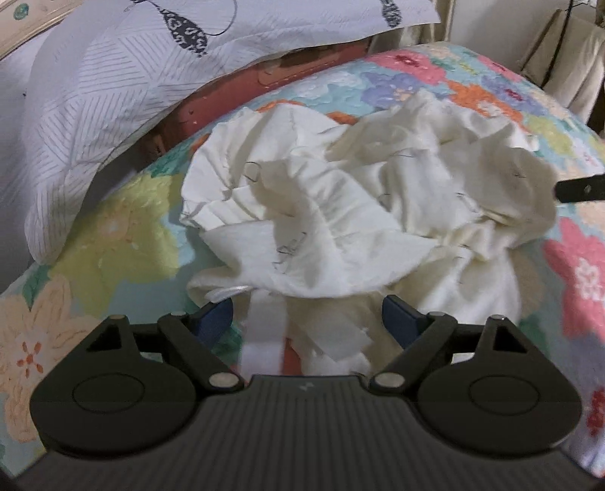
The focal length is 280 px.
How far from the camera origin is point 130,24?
0.15 metres

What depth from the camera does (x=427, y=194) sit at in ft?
0.55

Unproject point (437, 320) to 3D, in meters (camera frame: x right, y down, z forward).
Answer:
(0.049, 0.031, 0.093)

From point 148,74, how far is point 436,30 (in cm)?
108.3

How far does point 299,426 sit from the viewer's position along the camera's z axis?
4.7 centimetres

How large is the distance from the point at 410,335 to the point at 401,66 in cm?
48.0

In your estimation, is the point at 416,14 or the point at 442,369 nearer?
the point at 442,369

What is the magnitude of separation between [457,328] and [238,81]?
0.31 meters

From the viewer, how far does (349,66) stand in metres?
0.38

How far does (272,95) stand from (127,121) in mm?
183

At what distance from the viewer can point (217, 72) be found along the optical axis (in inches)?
8.84

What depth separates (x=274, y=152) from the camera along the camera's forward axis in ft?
0.62

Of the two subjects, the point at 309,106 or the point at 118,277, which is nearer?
the point at 118,277

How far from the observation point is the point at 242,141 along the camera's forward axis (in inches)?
8.08

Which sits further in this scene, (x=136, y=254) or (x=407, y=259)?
(x=136, y=254)

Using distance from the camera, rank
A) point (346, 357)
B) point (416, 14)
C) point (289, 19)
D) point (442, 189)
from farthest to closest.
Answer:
point (416, 14)
point (289, 19)
point (442, 189)
point (346, 357)

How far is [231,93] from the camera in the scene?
0.28 metres

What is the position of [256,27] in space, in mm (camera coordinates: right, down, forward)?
(-49, -214, 228)

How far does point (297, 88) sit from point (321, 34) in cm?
8.0

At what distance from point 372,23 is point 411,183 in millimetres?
323

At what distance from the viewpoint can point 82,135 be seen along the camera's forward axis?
0.15 metres

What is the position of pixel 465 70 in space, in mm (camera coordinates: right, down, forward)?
(356, -369, 471)

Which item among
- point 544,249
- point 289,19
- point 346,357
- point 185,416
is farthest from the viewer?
point 289,19
